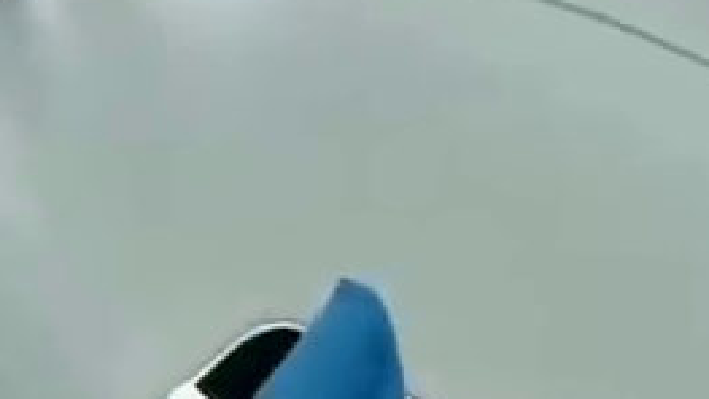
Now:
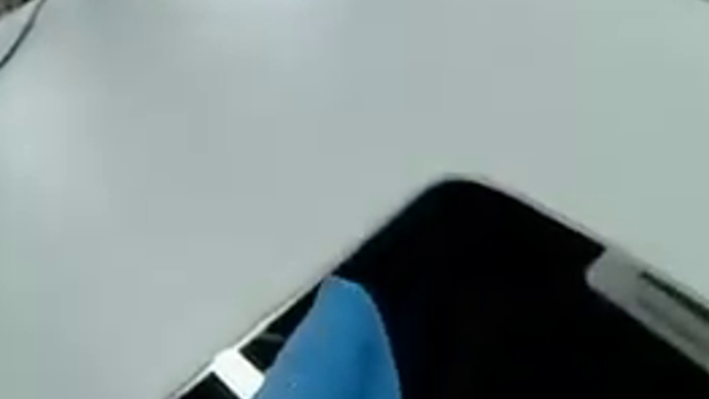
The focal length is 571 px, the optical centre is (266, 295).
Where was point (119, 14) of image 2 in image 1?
[3, 62]
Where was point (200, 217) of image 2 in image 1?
[20, 356]
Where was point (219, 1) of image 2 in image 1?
[100, 50]
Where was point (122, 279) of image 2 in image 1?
out of view
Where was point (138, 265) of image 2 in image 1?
out of view
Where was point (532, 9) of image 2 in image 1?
[441, 62]
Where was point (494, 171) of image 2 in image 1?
hidden
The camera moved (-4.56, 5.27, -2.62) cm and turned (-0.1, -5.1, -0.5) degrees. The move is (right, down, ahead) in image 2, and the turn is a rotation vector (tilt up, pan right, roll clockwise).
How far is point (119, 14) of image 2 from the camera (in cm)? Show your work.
Same point in image 1: (3, 62)
Lens distortion: too large to triangulate
Depth ≈ 42.8 cm
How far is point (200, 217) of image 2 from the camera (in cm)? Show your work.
Same point in image 1: (20, 356)
Lens distortion: too large to triangulate
Depth ≈ 22.6 cm
